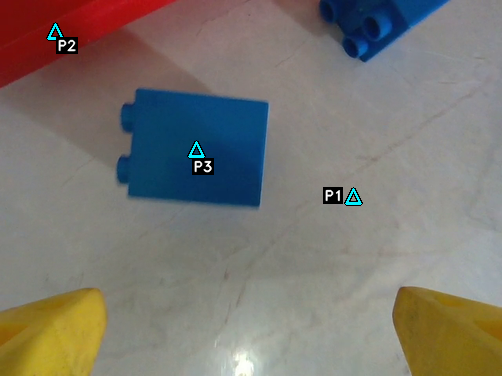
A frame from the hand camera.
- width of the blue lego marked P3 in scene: 3.8 cm
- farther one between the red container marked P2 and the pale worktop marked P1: The pale worktop
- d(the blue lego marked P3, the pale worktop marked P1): 7.0 cm
